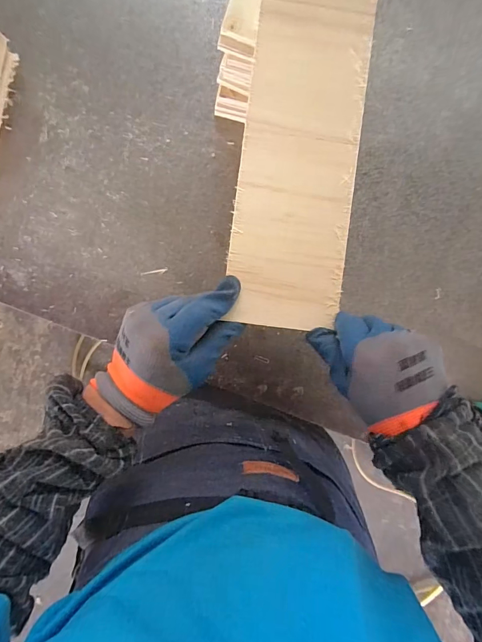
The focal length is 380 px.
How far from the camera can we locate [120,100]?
20.56 inches

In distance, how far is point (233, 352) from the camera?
0.566 meters

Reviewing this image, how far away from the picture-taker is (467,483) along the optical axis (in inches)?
11.73

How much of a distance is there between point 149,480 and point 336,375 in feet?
0.754

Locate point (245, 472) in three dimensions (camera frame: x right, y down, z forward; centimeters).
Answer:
(0.5, 16.0, 40.4)

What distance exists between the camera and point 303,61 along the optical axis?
0.363 metres

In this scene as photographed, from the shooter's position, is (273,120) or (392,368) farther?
(273,120)

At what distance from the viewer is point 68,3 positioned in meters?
0.514

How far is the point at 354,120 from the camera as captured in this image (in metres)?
0.365

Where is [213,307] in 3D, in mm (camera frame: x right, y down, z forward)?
(-25, -12, 337)

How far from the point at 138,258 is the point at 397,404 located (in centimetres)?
39.2

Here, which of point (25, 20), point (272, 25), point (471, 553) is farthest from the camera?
point (25, 20)

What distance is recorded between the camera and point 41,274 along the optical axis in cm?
53.7

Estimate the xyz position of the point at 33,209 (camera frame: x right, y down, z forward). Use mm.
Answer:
(-289, -156, 525)

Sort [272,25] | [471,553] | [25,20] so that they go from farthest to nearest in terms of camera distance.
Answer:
[25,20] > [272,25] > [471,553]

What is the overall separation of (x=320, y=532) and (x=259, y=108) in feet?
1.285

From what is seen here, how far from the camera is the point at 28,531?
31.0 cm

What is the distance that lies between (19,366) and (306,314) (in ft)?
4.033

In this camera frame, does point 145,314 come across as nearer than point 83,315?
Yes

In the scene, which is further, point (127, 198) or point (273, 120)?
point (127, 198)

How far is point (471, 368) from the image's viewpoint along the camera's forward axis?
1.910 feet

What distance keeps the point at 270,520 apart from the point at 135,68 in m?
0.592

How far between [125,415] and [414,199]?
1.672 feet
